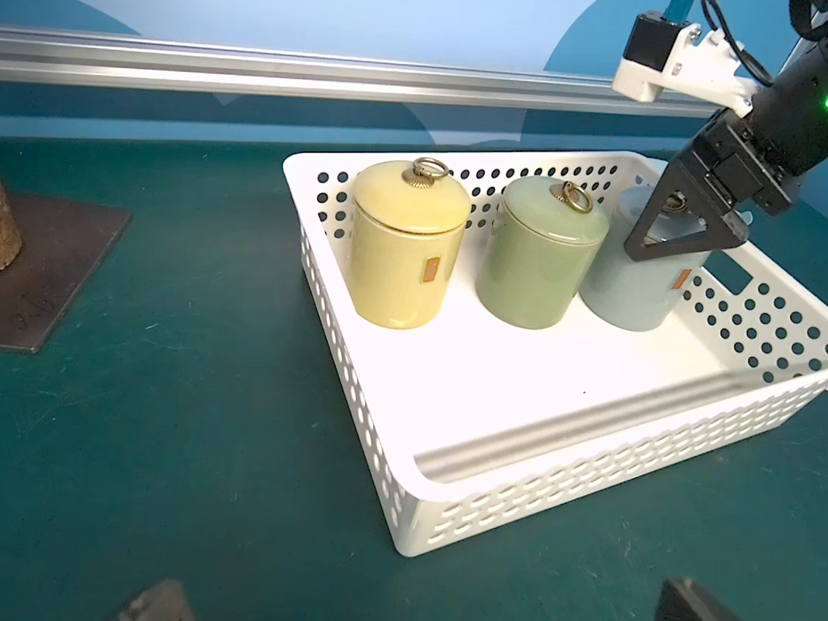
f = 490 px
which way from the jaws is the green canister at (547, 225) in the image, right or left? right
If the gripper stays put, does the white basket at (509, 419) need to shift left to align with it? yes
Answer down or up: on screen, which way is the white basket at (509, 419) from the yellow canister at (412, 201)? down
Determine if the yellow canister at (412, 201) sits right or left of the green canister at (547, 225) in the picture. left
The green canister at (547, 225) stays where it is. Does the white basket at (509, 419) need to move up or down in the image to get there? up
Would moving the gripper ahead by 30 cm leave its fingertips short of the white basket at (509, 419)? no
